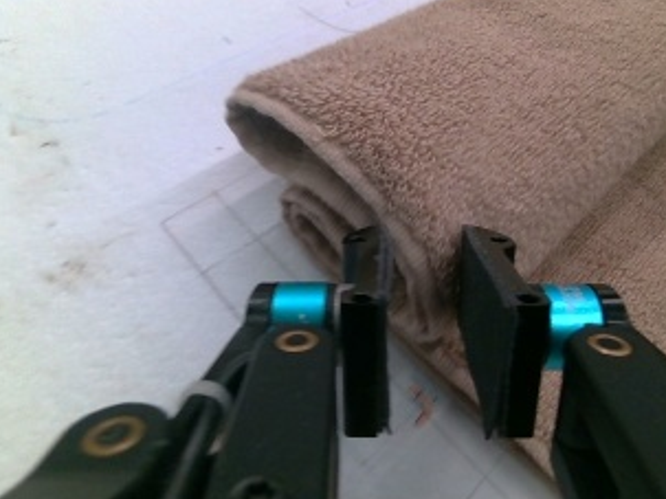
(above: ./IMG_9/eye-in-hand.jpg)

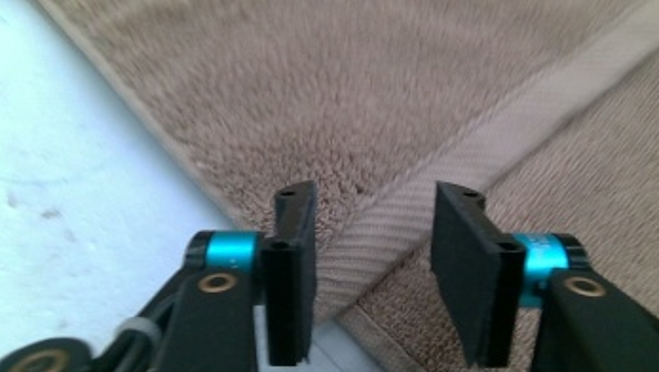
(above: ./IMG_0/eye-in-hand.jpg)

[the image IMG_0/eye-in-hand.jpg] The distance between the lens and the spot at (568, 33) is 17 centimetres.
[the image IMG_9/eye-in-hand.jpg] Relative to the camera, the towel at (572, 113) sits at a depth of 12 centimetres.
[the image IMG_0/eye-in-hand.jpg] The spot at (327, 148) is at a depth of 12 centimetres.
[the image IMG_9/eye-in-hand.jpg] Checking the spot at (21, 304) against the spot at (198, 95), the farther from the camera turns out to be the spot at (198, 95).
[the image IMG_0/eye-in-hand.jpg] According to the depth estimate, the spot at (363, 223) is 11 centimetres from the camera.
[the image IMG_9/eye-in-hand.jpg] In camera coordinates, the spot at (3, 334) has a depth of 13 centimetres.
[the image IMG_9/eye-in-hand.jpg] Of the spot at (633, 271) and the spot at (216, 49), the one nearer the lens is the spot at (633, 271).
